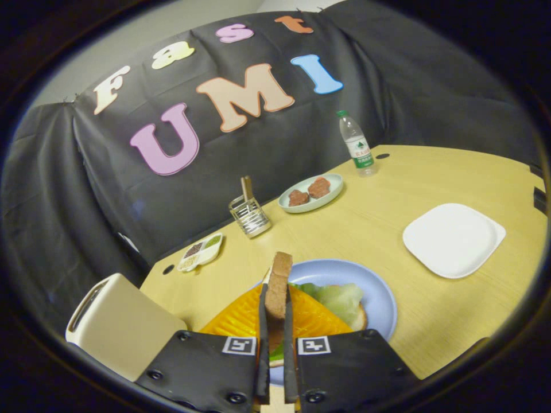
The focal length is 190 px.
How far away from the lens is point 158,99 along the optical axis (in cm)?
60.7

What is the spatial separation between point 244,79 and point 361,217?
0.83 metres

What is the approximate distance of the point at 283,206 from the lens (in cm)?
53.6

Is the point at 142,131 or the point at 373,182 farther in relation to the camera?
the point at 142,131

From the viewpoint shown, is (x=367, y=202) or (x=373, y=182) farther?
(x=373, y=182)

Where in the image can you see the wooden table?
(441, 321)

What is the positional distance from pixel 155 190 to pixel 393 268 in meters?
0.88

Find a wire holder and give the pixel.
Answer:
(249,215)

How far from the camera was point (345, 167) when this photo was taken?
0.69m

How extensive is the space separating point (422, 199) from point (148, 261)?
43.05 inches

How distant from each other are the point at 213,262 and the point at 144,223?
532 millimetres

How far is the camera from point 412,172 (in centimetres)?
41.0

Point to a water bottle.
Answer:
[356, 143]

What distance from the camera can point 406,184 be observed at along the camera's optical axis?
14.86 inches

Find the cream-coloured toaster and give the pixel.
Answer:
[122, 323]

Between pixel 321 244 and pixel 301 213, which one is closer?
pixel 321 244

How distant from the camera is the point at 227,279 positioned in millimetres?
363

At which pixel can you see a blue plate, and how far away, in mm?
[375, 287], 172 mm

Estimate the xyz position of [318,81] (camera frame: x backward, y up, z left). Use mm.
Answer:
(-724, 726, -210)

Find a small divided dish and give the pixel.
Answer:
(201, 250)

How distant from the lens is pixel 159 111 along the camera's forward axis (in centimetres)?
62.9

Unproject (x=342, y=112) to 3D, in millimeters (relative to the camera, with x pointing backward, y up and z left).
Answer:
(-450, 312, -189)

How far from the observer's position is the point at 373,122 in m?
0.80
